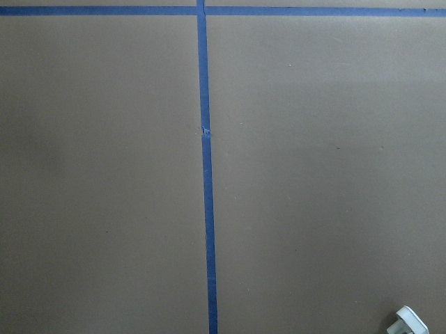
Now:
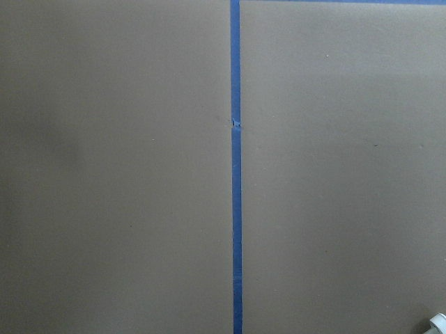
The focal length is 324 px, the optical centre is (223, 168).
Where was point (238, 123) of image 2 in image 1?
[208, 130]
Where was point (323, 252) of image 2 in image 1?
[292, 251]
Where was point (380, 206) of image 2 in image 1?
[345, 205]
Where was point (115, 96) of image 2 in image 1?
[89, 107]
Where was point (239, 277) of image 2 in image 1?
[213, 278]
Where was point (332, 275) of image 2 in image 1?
[302, 272]
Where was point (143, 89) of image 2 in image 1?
[116, 100]
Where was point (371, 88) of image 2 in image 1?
[332, 95]
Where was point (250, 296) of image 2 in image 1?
[224, 296]
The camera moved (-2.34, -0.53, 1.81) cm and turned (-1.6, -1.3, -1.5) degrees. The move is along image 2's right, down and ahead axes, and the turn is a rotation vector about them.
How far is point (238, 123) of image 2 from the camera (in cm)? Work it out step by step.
In image 1: (208, 130)
Lens distortion: small
With the camera's turn undone = (208, 130) rotated by (1.6, 1.3, 1.5) degrees = (216, 121)
Disparity in x = 216 − 238 = -22 px
Pixels from centre = 216 − 223 = -7 px
Depth = (focal length × move right − pixels from centre × move ahead) ÷ disparity = (324 × (-2.34) − (-7) × 1.81) ÷ (-22) = (-758.16 − (-12.67)) ÷ (-22) = -745.49 ÷ (-22) = 33.9 cm
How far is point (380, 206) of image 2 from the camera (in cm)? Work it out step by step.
In image 1: (345, 205)
Lens distortion: small
With the camera's turn undone = (345, 205) rotated by (1.6, 1.3, 1.5) degrees = (352, 199)
Disparity in x = 352 − 380 = -28 px
Pixels from centre = 352 − 223 = 129 px
Depth = (focal length × move right − pixels from centre × move ahead) ÷ disparity = (324 × (-2.34) − 129 × 1.81) ÷ (-28) = (-758.16 − 233.49) ÷ (-28) = -991.65 ÷ (-28) = 35.4 cm
